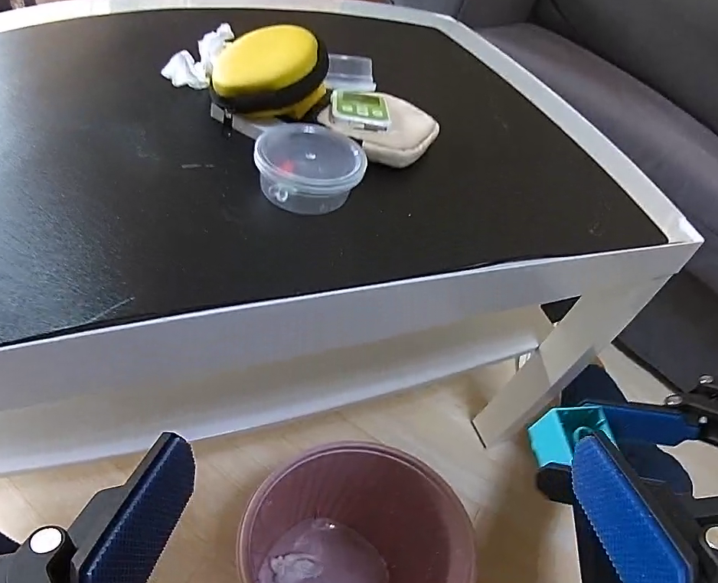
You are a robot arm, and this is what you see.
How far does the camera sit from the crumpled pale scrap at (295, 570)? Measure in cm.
about 48.7 cm

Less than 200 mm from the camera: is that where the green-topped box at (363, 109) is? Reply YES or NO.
NO

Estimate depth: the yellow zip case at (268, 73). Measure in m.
about 0.253 m

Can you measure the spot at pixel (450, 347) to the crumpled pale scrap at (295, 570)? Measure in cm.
about 32.5 cm

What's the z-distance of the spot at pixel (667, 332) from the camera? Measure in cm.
about 80.0 cm

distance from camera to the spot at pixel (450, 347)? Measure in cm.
about 51.4 cm

